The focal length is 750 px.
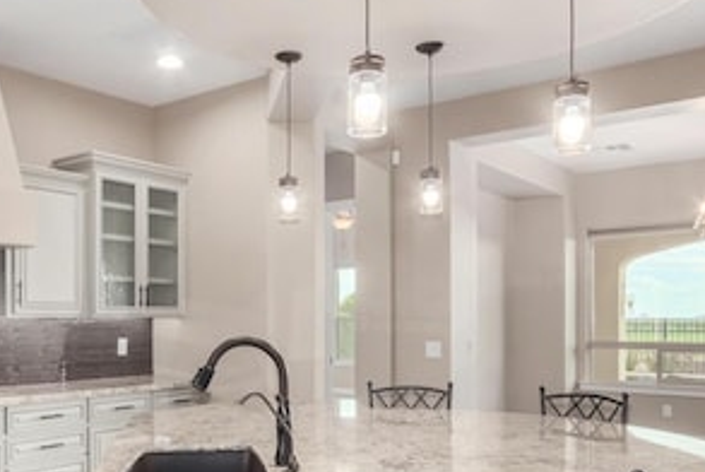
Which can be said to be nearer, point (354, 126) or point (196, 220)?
point (354, 126)

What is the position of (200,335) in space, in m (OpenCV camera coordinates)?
(-1.04, 0.68, 4.95)

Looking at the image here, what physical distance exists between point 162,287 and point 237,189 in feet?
2.69

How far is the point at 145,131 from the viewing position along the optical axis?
5316 millimetres

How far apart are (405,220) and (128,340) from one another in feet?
7.00

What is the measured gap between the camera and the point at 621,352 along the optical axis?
829cm

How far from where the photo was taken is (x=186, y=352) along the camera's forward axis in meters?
5.04

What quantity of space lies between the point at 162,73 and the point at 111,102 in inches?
25.4

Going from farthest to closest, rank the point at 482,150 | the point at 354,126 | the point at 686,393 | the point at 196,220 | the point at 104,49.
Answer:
the point at 686,393, the point at 482,150, the point at 196,220, the point at 104,49, the point at 354,126

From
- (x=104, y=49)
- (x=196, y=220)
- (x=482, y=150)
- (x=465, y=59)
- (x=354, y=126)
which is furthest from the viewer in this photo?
(x=482, y=150)

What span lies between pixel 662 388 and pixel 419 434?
6.11 m

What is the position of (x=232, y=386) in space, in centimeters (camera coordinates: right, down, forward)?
(-79, 98, 473)

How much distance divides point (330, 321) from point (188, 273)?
2132 millimetres

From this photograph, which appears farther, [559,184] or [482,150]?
[559,184]

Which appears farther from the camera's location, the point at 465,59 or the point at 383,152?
the point at 383,152

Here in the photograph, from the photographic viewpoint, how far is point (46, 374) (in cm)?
450

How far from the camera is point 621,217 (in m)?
8.18

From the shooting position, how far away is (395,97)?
518 centimetres

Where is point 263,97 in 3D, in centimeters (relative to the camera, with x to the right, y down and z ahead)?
(-58, -86, 479)

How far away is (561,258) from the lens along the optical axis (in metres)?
7.98

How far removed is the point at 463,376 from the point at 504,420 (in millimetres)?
2242

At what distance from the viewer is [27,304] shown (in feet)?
13.4

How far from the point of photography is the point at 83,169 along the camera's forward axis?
4.50 meters
